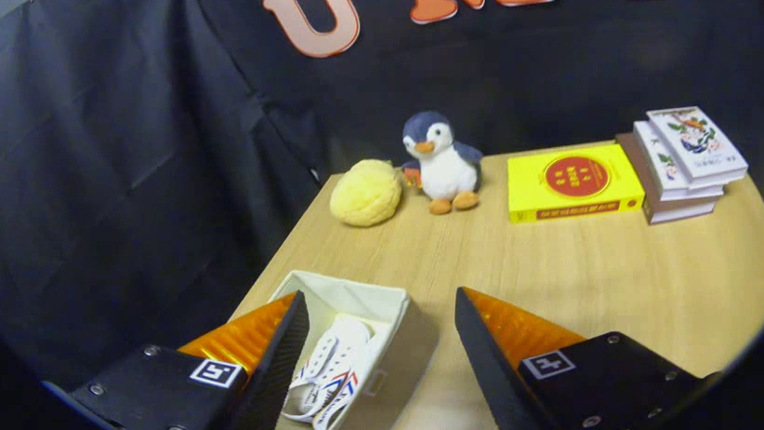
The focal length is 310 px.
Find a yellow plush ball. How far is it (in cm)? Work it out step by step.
Position in the image: (367, 193)
Edges: (332, 192), (401, 192)
Span in pixels = 401 - 332 = 69 px
Actual span ~ 14.8 cm
Depth = focal length * actual span / span in pixels = 310 * 14.8 / 69 = 66.5 cm
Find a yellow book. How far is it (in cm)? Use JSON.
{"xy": [570, 183], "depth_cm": 47.8}
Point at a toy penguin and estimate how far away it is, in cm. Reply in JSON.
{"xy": [445, 157], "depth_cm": 58.5}
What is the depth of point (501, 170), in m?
0.637
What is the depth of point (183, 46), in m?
0.843
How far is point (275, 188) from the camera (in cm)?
113.1
